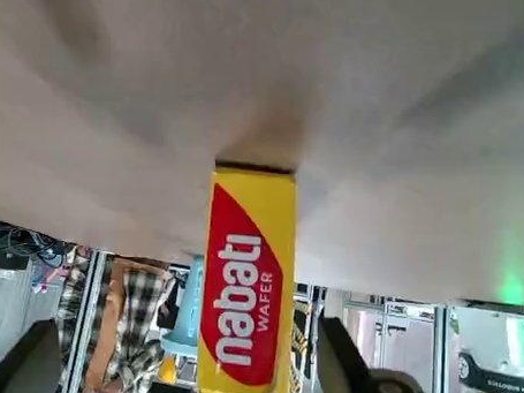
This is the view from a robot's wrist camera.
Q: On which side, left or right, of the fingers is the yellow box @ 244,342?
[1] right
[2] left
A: 1
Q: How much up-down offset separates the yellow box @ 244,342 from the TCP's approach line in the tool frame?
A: Down 1.2 cm
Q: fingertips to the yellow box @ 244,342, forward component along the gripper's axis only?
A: 0.8 cm
